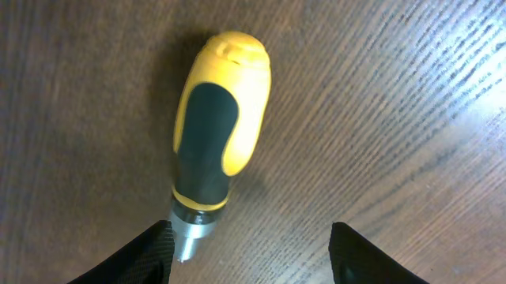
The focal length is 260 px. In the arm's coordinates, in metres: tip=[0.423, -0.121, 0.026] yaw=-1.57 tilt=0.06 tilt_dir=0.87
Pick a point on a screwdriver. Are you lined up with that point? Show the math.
Screwdriver: pixel (227, 86)
Spot straight below the gripper: (254, 184)
Gap right in the picture ≈ -0.009 m
Gap up in the picture ≈ 0.052 m
Picture right, in the arm's axes = (cos(yaw), sin(yaw)) = (cos(-1.57), sin(-1.57)) = (0.001, -1.000)
Picture up, in the arm's axes = (-sin(yaw), cos(yaw)) = (1.000, 0.001)
Move = gap right × picture right + gap up × picture up = -0.009 × (0.001, -1.000) + 0.052 × (1.000, 0.001) = (0.052, 0.009) m
Target = tip + move = (0.423, -0.121) + (0.052, 0.009) = (0.475, -0.112) m
Distance to move = √(0.052² + 0.009²) = 0.053 m
Lined up (within 0.02 m)? 0.053 ≥ 0.02, so no
